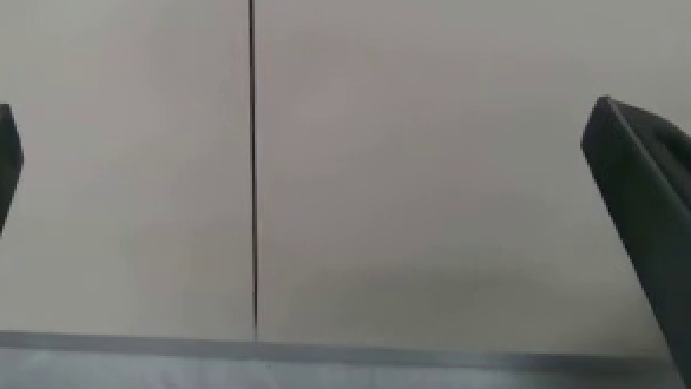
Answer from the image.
What's the depth to pixel (55, 95)?
479 mm
Is pixel (74, 206) more than 1000 mm from where the picture was taken? Write 1 for yes and 0 for no.
0
How do pixel (225, 288) and pixel (310, 119) compare, which is closer to the camera?
pixel (310, 119)
Can you tell how far pixel (371, 277) is from the camera?
649 mm
what depth is pixel (163, 147) at
520 mm
Please estimate how far pixel (225, 288) lies from pixel (163, 147).
176 mm
Checking: how far is pixel (435, 194) from my camera right now?
575 mm
Report the point-to-point distance between pixel (435, 194) and pixel (55, 95).
279 mm
